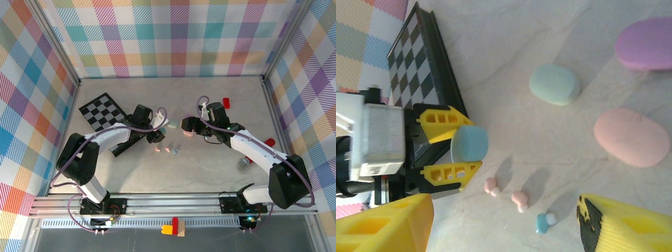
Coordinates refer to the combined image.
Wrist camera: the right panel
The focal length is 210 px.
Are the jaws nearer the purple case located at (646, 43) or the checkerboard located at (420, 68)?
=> purple case
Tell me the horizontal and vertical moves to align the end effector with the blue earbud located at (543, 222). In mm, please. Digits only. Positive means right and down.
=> [45, 125]
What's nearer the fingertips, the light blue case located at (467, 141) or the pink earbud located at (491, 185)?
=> light blue case
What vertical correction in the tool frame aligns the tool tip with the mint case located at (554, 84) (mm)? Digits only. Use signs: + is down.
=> -14
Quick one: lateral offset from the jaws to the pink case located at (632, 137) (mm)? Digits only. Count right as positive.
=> 109
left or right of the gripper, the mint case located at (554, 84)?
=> right
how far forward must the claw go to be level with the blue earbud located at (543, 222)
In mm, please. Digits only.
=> 90
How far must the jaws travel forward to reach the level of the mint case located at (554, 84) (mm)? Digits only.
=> 159
